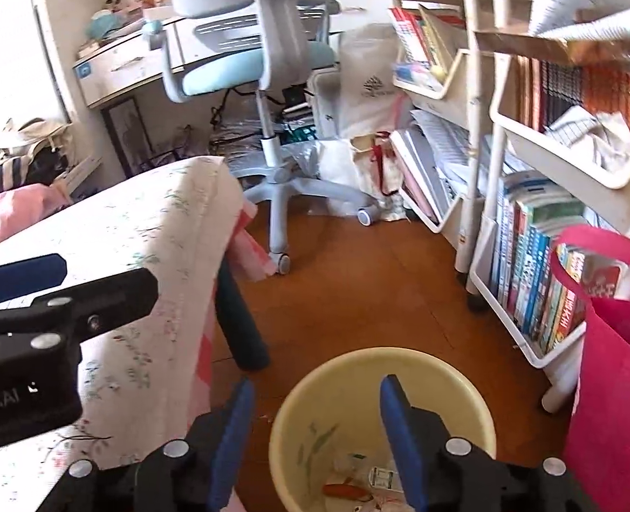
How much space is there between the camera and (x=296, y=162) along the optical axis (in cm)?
94.4

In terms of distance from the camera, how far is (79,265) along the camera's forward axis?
26.3 cm

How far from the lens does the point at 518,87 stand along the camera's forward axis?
379 millimetres

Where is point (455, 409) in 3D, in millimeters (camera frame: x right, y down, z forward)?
(146, 153, 292)

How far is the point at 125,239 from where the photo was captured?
0.897ft

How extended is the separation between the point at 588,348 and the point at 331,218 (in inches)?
32.70

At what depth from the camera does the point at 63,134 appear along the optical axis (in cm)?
85.4

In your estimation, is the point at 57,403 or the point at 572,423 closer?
the point at 57,403

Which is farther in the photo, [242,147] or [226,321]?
[242,147]

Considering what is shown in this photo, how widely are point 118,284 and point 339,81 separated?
835 mm

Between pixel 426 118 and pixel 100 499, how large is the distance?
82.9cm

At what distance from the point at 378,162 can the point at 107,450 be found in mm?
850

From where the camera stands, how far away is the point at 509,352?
0.55 metres

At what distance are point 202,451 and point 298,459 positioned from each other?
0.953 ft

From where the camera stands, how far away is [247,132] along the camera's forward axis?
1.38 metres

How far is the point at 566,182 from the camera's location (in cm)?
33.7

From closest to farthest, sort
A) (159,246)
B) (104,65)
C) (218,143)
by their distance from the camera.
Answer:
(159,246), (104,65), (218,143)

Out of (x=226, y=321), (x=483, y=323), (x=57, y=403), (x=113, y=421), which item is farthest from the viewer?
(x=483, y=323)

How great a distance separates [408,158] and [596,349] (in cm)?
60.4

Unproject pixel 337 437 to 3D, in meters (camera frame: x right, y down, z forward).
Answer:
(0.030, 0.233, 0.382)

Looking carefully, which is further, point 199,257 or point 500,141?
point 500,141

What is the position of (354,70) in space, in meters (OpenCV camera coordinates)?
(0.096, -0.469, 0.738)

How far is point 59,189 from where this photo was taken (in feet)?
2.35
